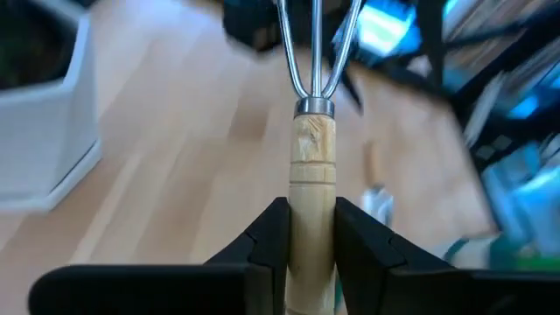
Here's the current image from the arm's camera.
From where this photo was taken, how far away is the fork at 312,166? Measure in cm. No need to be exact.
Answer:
10 centimeters
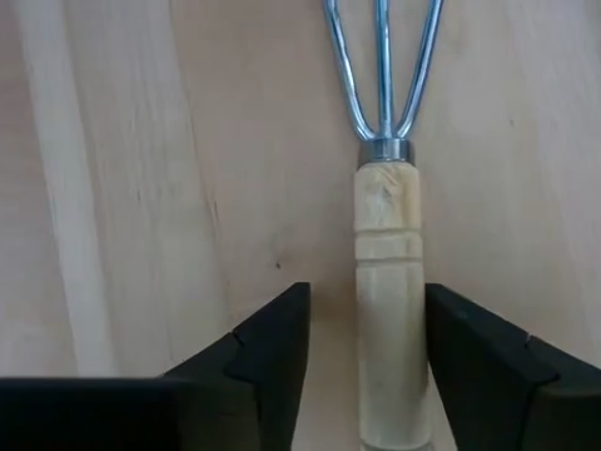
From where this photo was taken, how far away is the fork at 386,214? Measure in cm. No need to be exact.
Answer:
9 centimeters
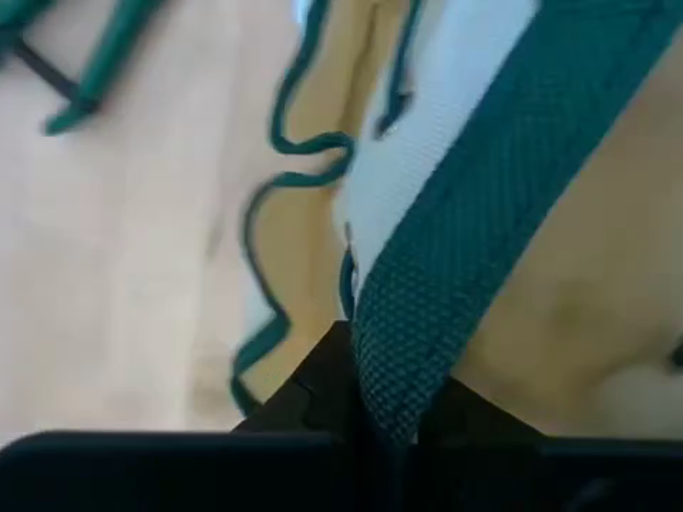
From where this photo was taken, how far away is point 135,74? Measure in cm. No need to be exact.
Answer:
20 centimeters
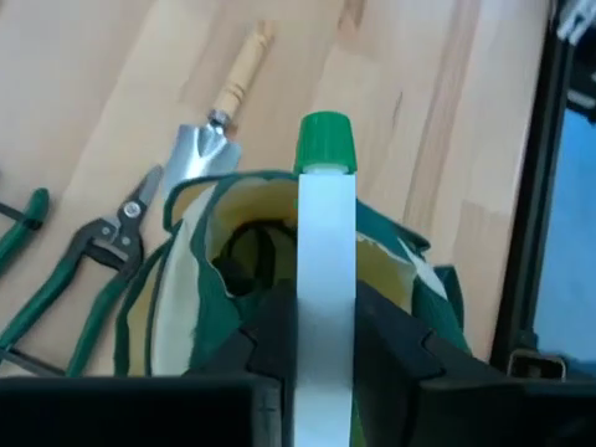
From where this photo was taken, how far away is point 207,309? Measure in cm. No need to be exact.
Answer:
15 centimeters
